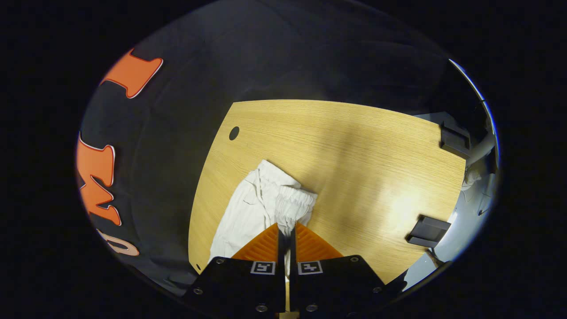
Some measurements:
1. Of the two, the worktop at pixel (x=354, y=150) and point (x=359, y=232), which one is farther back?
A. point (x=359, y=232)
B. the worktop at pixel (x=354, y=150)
B
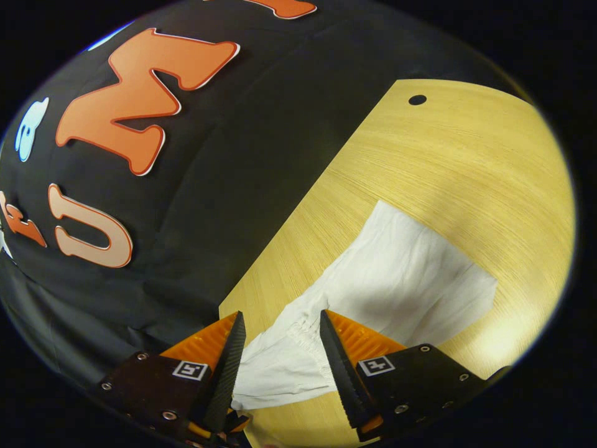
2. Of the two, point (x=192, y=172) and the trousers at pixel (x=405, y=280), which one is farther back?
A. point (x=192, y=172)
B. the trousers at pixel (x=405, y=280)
A
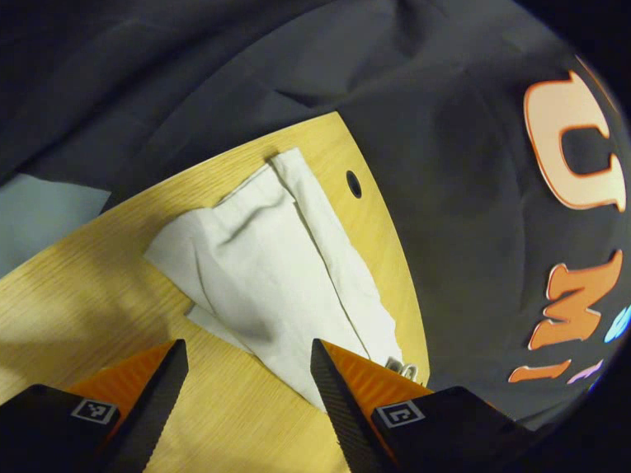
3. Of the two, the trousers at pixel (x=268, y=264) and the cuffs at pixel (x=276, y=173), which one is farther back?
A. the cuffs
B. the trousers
A
